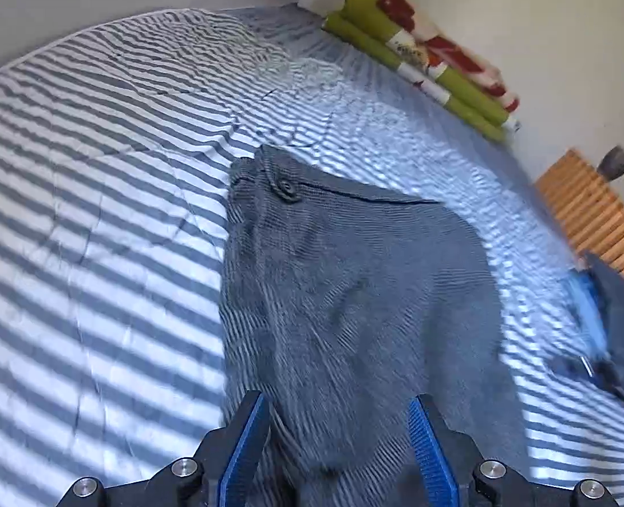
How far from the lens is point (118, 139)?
33.0 cm

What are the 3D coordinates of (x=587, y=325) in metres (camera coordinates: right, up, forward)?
(0.579, -0.133, 0.566)

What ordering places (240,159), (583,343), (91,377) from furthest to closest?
(583,343)
(240,159)
(91,377)

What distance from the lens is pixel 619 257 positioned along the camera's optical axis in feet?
3.43

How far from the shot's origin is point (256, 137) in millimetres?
438

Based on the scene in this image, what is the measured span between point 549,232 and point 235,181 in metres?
1.02

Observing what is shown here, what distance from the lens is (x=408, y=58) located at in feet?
4.90

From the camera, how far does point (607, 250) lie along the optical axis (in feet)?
3.68

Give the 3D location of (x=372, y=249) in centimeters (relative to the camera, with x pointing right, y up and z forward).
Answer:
(6.0, 0.4, 34.7)

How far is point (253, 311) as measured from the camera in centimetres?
24.6

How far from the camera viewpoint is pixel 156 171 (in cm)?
32.3

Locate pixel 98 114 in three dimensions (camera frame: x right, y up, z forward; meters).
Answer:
(-0.255, 0.174, 0.343)

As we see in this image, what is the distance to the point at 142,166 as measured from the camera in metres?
0.32

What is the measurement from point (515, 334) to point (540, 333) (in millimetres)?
96

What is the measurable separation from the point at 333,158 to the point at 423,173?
0.23 metres

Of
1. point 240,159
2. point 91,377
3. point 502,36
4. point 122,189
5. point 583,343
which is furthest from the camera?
point 502,36

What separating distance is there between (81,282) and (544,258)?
903mm

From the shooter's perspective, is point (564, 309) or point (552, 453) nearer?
point (552, 453)

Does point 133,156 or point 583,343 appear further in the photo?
point 583,343

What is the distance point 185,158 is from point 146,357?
0.23 metres

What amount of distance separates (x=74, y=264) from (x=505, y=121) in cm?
193.8

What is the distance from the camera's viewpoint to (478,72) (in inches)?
58.24
